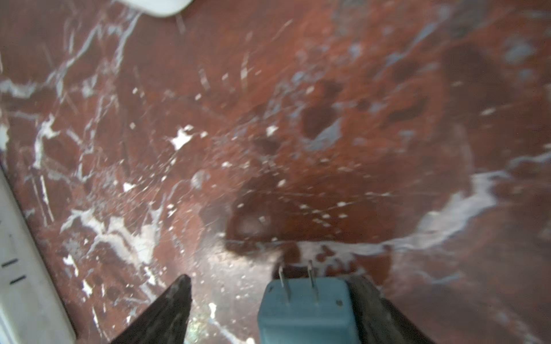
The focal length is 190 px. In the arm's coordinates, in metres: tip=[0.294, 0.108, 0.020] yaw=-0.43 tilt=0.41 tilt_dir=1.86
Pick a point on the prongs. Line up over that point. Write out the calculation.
Prongs: pixel (312, 282)
Where the gripper would land: (268, 277)
Error right in the picture ≈ 0.022 m
Error up in the picture ≈ 0.001 m
Picture right, in the arm's axes = (cos(yaw), sin(yaw)) = (cos(-0.43), sin(-0.43)) = (0.909, -0.417)
Picture up, in the arm's axes = (-sin(yaw), cos(yaw)) = (0.417, 0.909)
Move = error right × picture right + error up × picture up = 0.022 × (0.909, -0.417) + 0.001 × (0.417, 0.909) = (0.020, -0.008) m
New position = tip + move = (0.294, 0.108) + (0.020, -0.008) = (0.314, 0.100) m
Length of the move = √(0.020² + (-0.008)²) = 0.022 m
Already lined up (within 0.02 m)? 0.022 ≥ 0.02, so no
